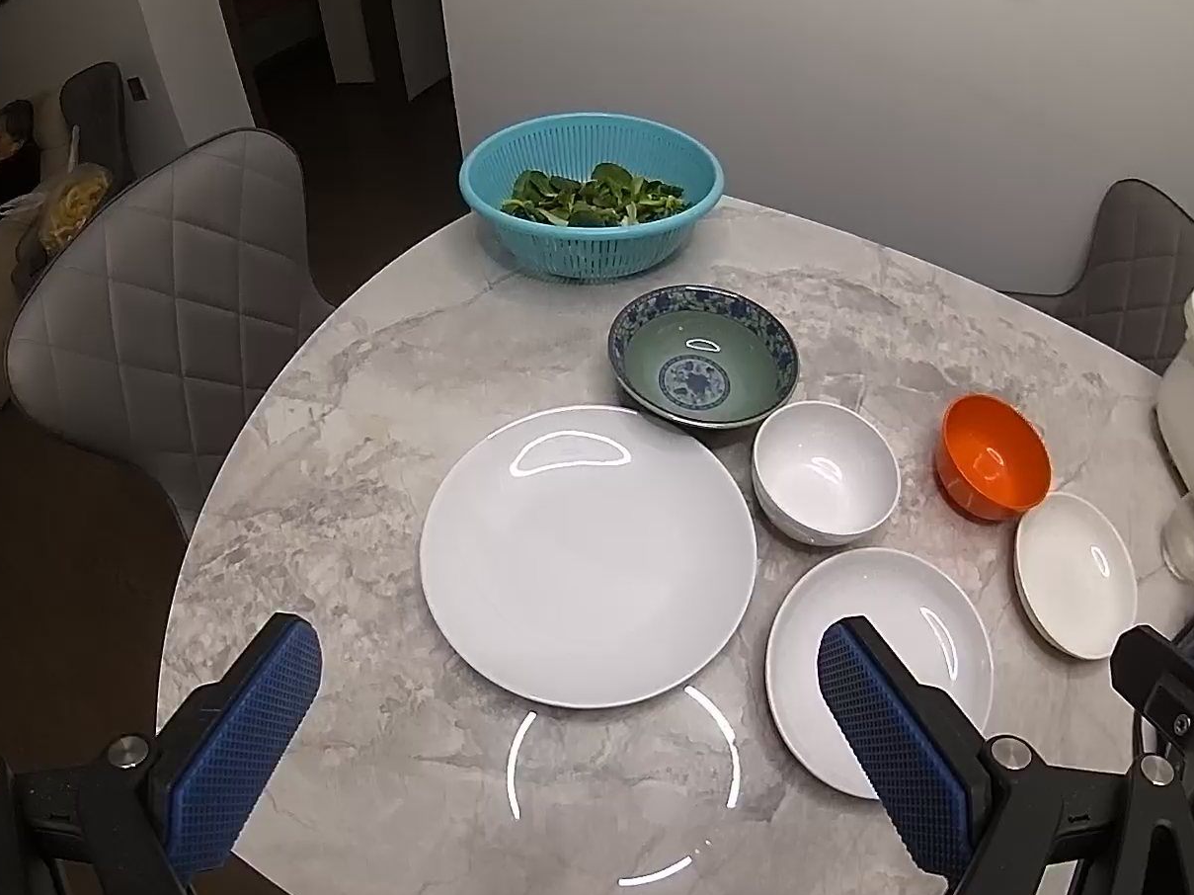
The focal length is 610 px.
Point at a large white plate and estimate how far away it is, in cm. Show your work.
Location: (588, 552)
Edges: (435, 493), (739, 625)
Size in the image = sqrt((739 - 435)^2 + (625 - 493)^2) = 331 px
Physical size: about 24.8 cm
Depth = focal length * physical size / size in the image = 610 * 24.8 / 331 = 45.7 cm
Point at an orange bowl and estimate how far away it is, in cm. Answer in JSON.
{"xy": [993, 455], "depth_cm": 46.2}
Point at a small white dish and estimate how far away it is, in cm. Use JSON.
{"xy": [1076, 577], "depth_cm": 39.1}
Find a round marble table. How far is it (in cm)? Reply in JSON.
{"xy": [351, 409], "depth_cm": 53.2}
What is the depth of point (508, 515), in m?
0.46
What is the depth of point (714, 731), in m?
0.35
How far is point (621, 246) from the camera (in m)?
0.58
